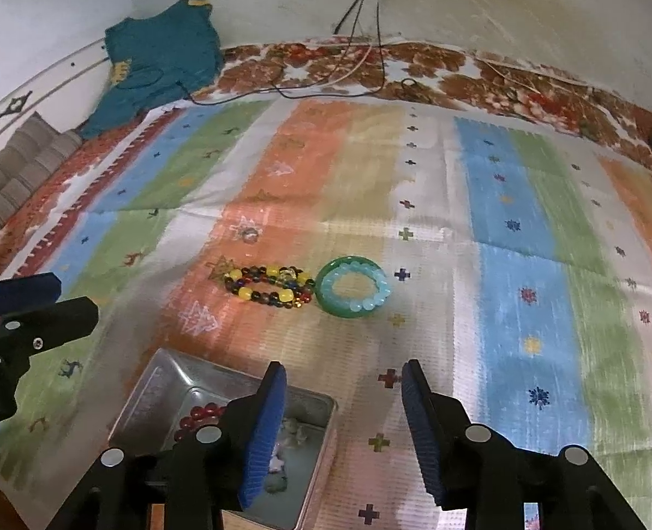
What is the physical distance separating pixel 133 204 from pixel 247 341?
12.79 inches

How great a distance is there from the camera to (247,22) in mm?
881

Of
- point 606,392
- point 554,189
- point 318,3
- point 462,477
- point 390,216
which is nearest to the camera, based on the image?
point 462,477

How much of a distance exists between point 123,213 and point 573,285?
621 millimetres

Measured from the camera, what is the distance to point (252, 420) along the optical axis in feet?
0.274

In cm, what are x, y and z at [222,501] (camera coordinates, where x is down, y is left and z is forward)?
(5.3, 2.5, 6.0)

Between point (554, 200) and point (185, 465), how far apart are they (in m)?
0.541

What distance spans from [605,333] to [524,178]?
28.4 centimetres

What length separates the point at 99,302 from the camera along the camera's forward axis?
33.2 cm

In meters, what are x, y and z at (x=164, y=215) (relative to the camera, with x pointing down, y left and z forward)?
(-0.071, 0.224, 0.424)

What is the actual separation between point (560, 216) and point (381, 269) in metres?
0.295

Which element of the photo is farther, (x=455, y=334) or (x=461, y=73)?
(x=461, y=73)

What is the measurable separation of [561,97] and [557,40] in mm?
221

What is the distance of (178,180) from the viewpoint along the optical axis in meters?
0.486

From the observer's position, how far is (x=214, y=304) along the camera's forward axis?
32.6cm

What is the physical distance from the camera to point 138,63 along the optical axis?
771 mm

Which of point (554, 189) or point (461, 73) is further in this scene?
point (461, 73)

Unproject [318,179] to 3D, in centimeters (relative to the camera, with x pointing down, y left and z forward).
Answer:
(-11.9, 1.1, 46.0)

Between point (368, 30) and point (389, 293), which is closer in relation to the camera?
point (389, 293)

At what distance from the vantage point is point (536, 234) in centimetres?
37.0

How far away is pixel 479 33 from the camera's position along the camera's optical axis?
723 millimetres

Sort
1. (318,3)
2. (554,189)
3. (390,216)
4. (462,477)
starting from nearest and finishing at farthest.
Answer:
(462,477) < (390,216) < (554,189) < (318,3)

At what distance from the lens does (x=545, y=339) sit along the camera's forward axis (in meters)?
0.275
